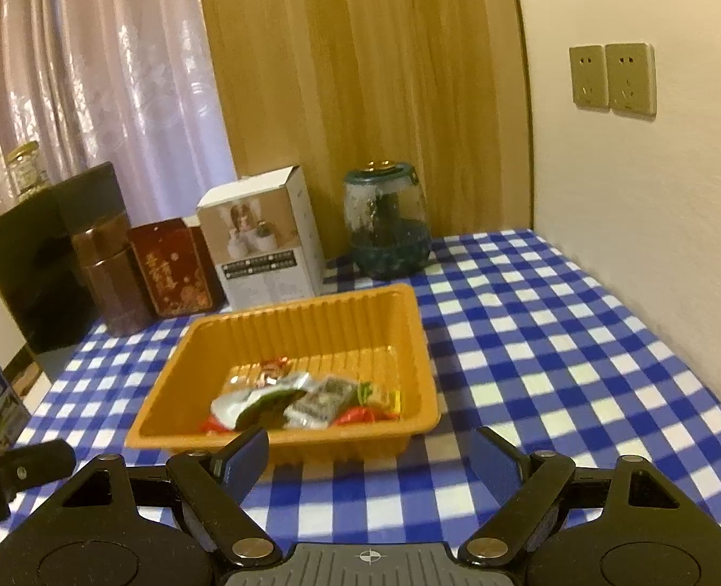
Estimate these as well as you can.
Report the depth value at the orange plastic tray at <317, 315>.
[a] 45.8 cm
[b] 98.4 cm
a
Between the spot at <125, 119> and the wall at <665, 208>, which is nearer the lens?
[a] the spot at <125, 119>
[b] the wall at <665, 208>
b
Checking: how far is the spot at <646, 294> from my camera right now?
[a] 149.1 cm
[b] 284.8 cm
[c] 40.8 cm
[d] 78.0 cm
c
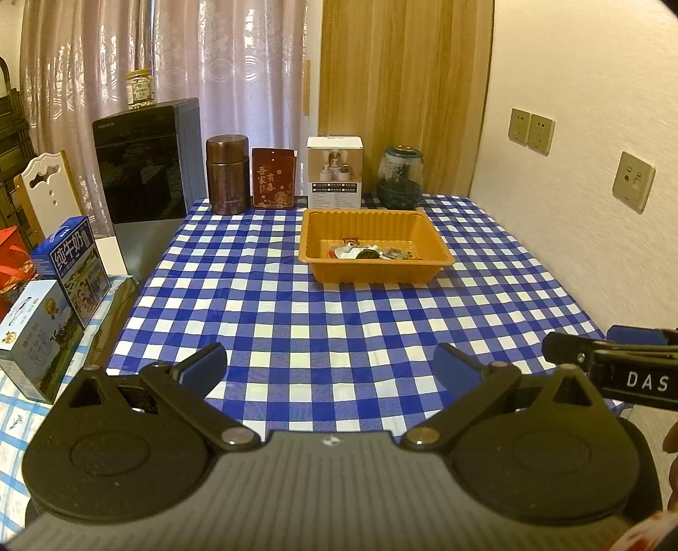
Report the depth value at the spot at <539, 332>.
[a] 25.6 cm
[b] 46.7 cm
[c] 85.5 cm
b
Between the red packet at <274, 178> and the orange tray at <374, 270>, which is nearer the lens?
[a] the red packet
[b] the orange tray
b
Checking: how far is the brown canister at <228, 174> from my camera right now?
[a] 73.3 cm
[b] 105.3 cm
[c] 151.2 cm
a
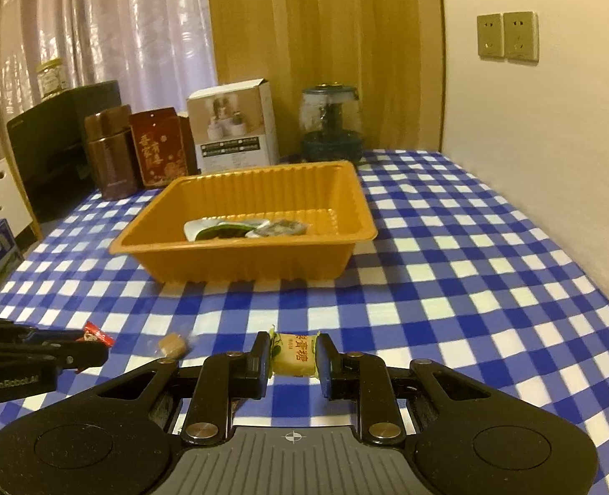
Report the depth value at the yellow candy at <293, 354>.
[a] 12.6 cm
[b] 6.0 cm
a
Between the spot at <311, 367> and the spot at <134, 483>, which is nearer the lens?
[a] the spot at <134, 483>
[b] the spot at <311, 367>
a
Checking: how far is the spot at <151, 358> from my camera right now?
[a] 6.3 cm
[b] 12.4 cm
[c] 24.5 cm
c
